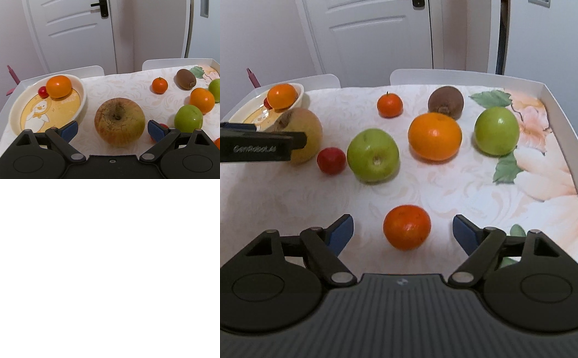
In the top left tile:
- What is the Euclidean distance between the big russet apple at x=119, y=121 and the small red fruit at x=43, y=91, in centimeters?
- Somewhere around 21.9cm.
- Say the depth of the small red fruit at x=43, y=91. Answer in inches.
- Maybe 10.5in.
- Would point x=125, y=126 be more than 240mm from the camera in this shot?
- no
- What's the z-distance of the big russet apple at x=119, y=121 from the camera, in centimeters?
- 14.3cm.
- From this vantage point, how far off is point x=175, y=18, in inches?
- Depth: 13.2in.
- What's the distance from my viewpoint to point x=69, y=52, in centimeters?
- Maybe 112.8cm.
